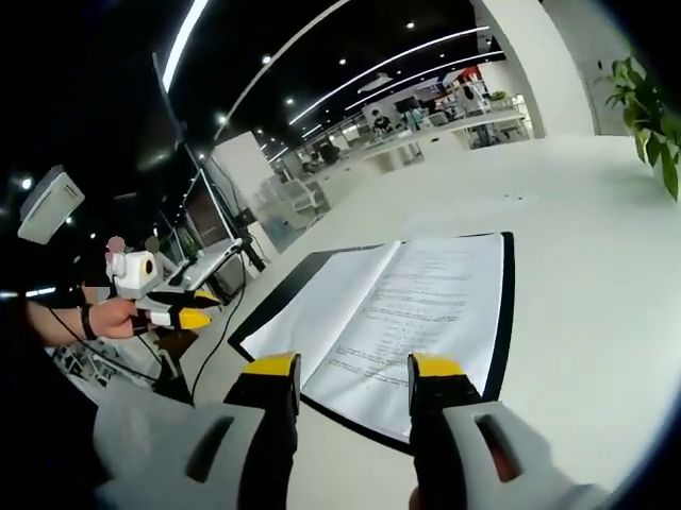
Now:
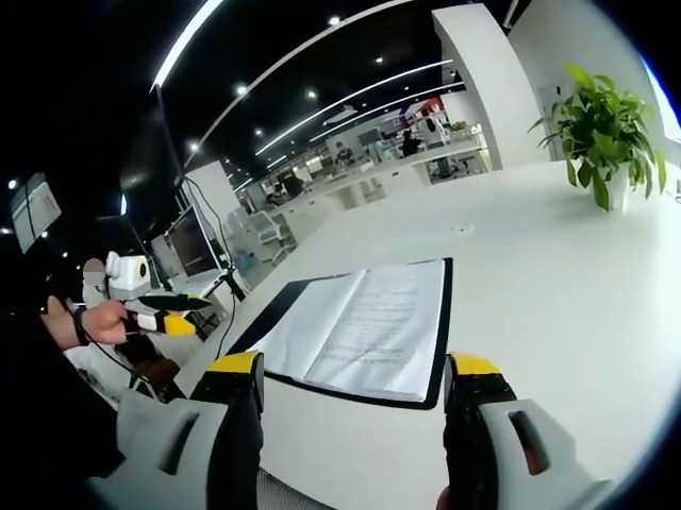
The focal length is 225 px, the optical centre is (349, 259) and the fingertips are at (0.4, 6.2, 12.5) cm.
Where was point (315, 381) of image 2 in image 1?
[315, 396]
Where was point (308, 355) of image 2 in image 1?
[312, 356]
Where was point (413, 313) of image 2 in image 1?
[462, 309]
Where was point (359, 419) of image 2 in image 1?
[365, 459]
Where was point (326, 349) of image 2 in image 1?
[336, 350]
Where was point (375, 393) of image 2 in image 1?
[391, 432]
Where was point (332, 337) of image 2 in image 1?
[347, 334]
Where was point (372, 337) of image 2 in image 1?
[401, 341]
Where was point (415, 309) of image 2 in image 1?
[465, 302]
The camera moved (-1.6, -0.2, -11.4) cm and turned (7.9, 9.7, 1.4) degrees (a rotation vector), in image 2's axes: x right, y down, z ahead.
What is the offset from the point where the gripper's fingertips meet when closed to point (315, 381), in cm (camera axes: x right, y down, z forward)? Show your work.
Same point in image 1: (315, 396)
Lens distortion: large, but it mostly cancels out here
With the camera's turn undone = (315, 396) rotated by (-7.9, -9.7, -1.4) degrees = (273, 452)
Parallax in y = 452 − 381 = 71 px
Pixels from centre = 452 − 259 = 193 px
Depth = (focal length × move down − pixels from centre × move ahead) / parallax = (225 × (-0.2) − 193 × (-11.4)) / 71 = (-45 − (-2200.2)) / 71 = 2155.2 / 71 = 30.4 cm
Right of the camera ≈ -5.1 cm
Down from the camera ≈ 18.6 cm
Offset = (right, down, depth) − fingertips = (-5.1, 18.6, 30.4) − (0.4, 6.2, 12.5) = (-5.5, 12.4, 17.9) cm
Would closing now pinch that exact spot? no
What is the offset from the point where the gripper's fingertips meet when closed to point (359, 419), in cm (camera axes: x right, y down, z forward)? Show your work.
Same point in image 1: (365, 459)
Lens distortion: too large to triangulate
Estimated depth ≈ 22.5 cm
Right of the camera ≈ 1.2 cm
Down from the camera ≈ 19.5 cm
Offset = (right, down, depth) − fingertips = (1.2, 19.5, 22.5) − (0.4, 6.2, 12.5) = (0.8, 13.3, 10.0) cm
Would closing now pinch that exact spot? no
